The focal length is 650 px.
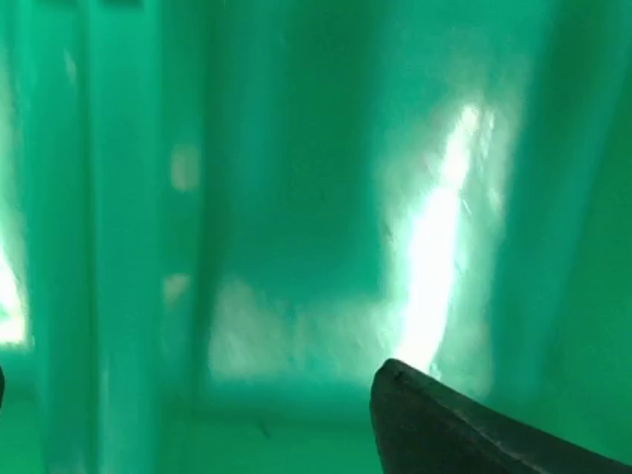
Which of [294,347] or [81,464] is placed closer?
[81,464]

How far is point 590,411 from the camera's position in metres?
0.20

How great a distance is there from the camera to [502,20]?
0.547 feet

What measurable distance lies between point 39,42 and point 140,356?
0.164 ft

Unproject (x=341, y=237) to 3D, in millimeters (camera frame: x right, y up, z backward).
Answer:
(6, 0, -180)

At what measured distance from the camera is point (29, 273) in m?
0.18

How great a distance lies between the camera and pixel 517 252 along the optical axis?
0.606 feet

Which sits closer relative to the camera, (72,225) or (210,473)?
(72,225)

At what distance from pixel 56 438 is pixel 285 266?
0.289ft

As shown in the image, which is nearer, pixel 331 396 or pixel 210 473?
pixel 210 473

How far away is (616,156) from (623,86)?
0.65 inches

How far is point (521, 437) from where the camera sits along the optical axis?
0.330 feet

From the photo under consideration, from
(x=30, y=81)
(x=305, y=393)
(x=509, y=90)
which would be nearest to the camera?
(x=30, y=81)

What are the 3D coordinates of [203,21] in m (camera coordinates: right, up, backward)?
(-0.027, 0.051, -0.156)

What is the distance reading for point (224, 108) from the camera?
16.8 centimetres

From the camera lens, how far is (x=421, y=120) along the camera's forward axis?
0.566ft

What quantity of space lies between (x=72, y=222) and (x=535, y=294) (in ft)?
0.44

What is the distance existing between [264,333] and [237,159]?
0.169ft

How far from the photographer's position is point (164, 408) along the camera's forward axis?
11.7 centimetres

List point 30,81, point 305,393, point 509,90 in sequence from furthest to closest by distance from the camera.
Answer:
point 305,393
point 509,90
point 30,81

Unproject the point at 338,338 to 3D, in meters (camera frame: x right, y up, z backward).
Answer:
(0.006, -0.029, -0.190)

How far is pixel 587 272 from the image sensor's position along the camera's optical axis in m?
0.19

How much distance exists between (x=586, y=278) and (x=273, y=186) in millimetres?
86
